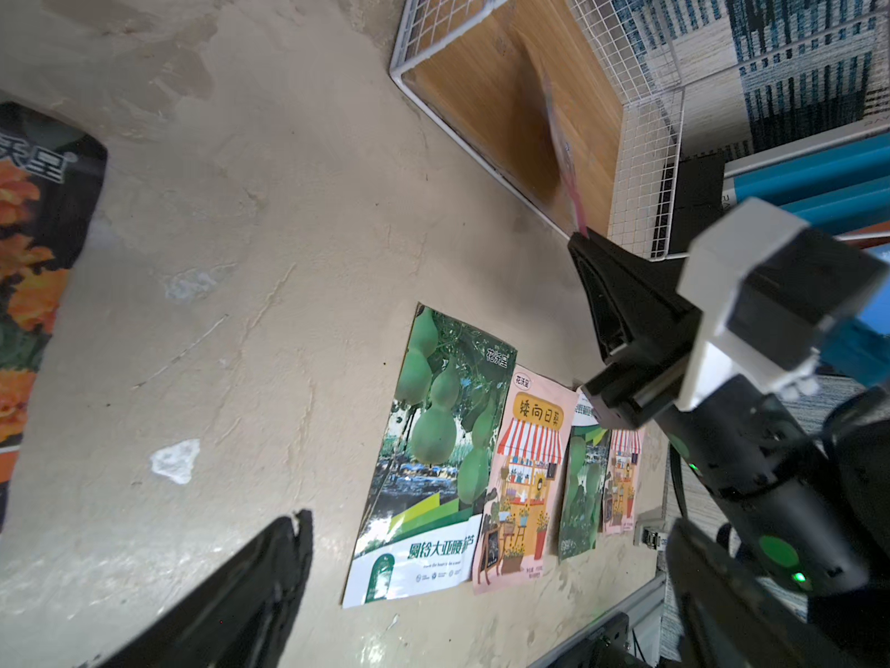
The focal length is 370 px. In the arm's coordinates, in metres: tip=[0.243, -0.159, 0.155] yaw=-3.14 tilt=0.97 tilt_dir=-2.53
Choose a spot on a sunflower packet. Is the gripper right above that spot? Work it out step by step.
Sunflower packet: at (526, 475)
Spot straight below the gripper: (271, 438)
Error right in the picture: about 0.217 m
Error up in the picture: about -0.075 m
Picture right, in the arm's axes = (cos(yaw), sin(yaw)) = (cos(-3.14), sin(-3.14)) = (-1.000, -0.002)
Picture up, in the arm's axes = (-sin(yaw), cos(yaw)) = (0.002, -1.000)
Move = error right * picture right + error up * picture up = 0.217 * (-1.000, -0.002) + (-0.075) * (0.002, -1.000) = (-0.217, 0.075) m
Goal = tip + move = (0.243, -0.159) + (-0.217, 0.075) = (0.026, -0.084) m
Distance to move = sqrt((-0.217)^2 + 0.075^2) = 0.230 m
Lined up (within 0.02 m)? 0.230 >= 0.02, so no
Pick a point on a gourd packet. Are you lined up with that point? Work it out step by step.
Gourd packet: at (431, 458)
Spot straight below the gripper: (271, 438)
Error right in the picture: about 0.104 m
Error up in the picture: about -0.033 m
Picture right, in the arm's axes = (cos(yaw), sin(yaw)) = (cos(-3.14), sin(-3.14)) = (-1.000, -0.002)
Picture up, in the arm's axes = (-sin(yaw), cos(yaw)) = (0.002, -1.000)
Move = error right * picture right + error up * picture up = 0.104 * (-1.000, -0.002) + (-0.033) * (0.002, -1.000) = (-0.104, 0.033) m
Goal = tip + move = (0.243, -0.159) + (-0.104, 0.033) = (0.139, -0.126) m
Distance to move = sqrt((-0.104)^2 + 0.033^2) = 0.109 m
Lined up (within 0.02 m)? 0.109 >= 0.02, so no
